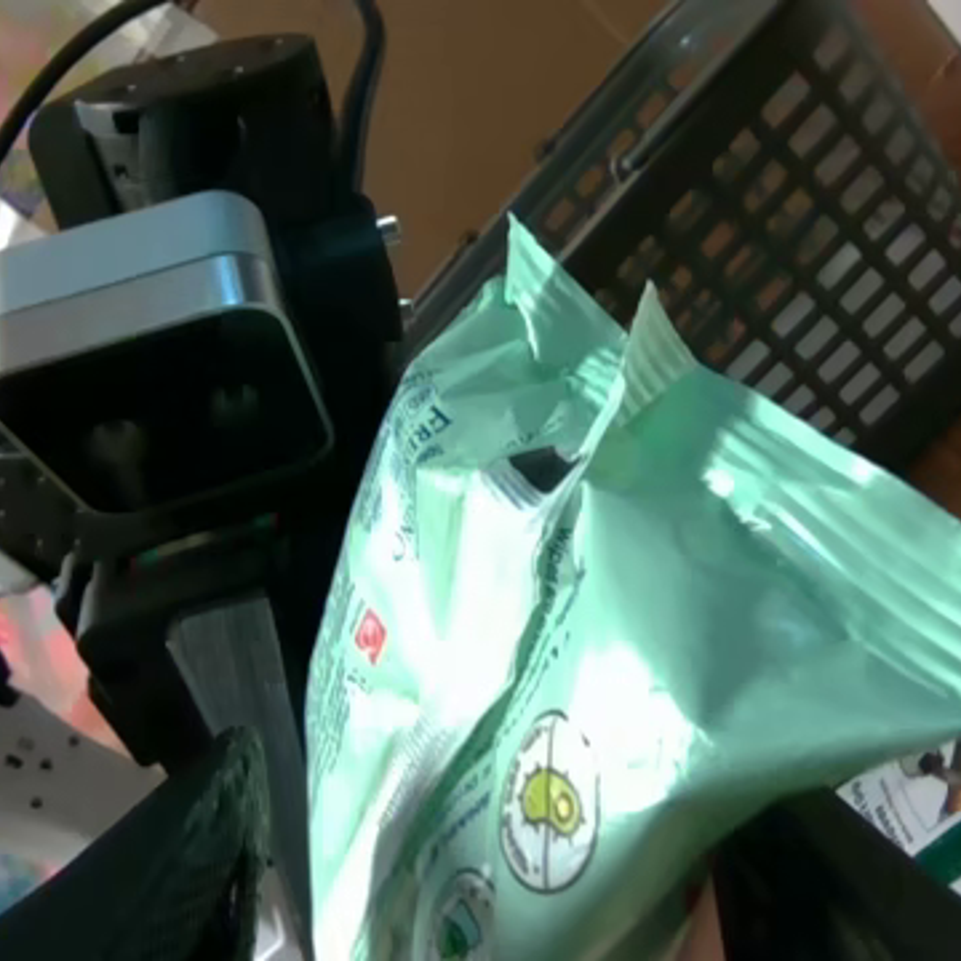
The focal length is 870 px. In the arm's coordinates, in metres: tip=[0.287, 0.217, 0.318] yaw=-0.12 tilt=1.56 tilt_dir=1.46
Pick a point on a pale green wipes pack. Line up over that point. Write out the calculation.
Pale green wipes pack: at (666, 617)
Spot straight below the gripper: right of the picture
Offset right in the picture ≈ 0.036 m (as if seen from straight overhead; perspective puts the point's pixel left of the landing spot)
Offset up in the picture ≈ -0.016 m
Picture right, in the arm's axes = (cos(yaw), sin(yaw)) = (cos(-0.12), sin(-0.12)) = (0.993, -0.120)
Picture up, in the arm's axes = (-sin(yaw), cos(yaw)) = (0.120, 0.993)
Move = offset right × picture right + offset up × picture up = 0.036 × (0.993, -0.120) + (-0.016) × (0.120, 0.993) = (0.034, -0.020) m
New position = tip + move = (0.287, 0.217) + (0.034, -0.020) = (0.321, 0.197) m
Distance to move = √(0.034² + (-0.020)²) = 0.039 m
Lined up to begin with (within 0.02 m)? 0.039 ≥ 0.02, so no
